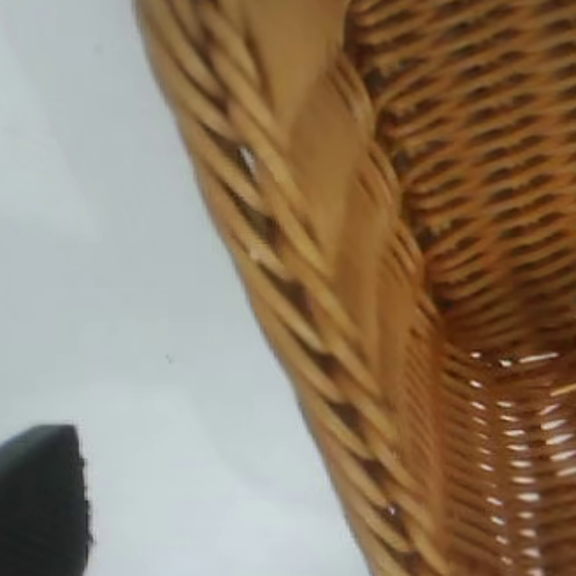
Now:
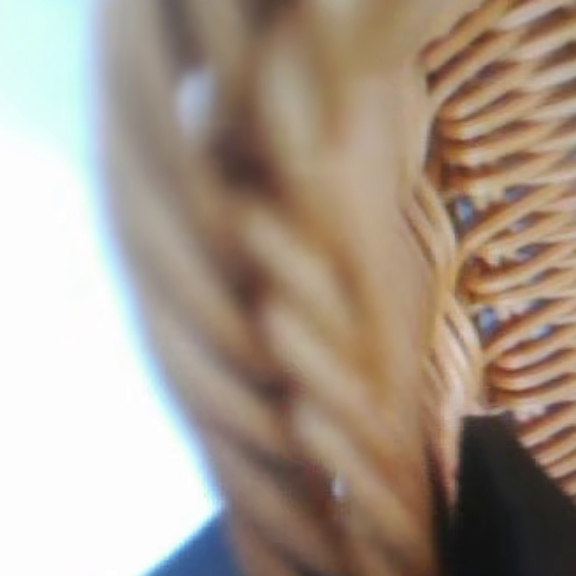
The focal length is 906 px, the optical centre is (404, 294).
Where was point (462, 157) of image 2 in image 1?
[368, 38]
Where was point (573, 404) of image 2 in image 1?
[471, 220]
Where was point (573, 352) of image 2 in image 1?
[465, 181]
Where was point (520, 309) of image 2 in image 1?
[423, 149]
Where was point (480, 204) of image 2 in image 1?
[384, 73]
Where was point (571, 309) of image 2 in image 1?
[459, 148]
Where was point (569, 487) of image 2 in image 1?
[475, 284]
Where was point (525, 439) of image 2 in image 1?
[439, 249]
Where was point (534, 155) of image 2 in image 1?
[419, 36]
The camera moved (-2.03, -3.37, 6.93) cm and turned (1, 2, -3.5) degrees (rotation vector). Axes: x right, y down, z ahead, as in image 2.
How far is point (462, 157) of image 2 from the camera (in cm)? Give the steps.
Same point in image 1: (368, 38)
Lens distortion: small
Corrected for the turn = (368, 38) rotated by (-1, -2, 3.5) degrees = (352, 52)
Shift in x = 352 - 462 = -110 px
Pixels from centre = 352 - 404 = -52 px
Depth = (focal length * move right - pixels from centre * move ahead) / shift = (906 * (-2.03) - (-52) * 6.93) / (-110) = (-1839.18 - (-360.36)) / (-110) = -1478.82 / (-110) = 13.4 cm
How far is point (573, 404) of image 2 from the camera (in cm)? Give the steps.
Same point in image 1: (471, 220)
Lens distortion: small
Corrected for the turn = (471, 220) rotated by (-1, -2, 3.5) degrees = (443, 239)
Shift in y = 239 - 404 = -165 px
Pixels from centre = 239 - 294 = -55 px
Depth = (focal length * move down - pixels from centre * move ahead) / shift = (906 * (-3.37) - (-55) * 6.93) / (-165) = (-3053.22 - (-381.15)) / (-165) = -2672.07 / (-165) = 16.2 cm
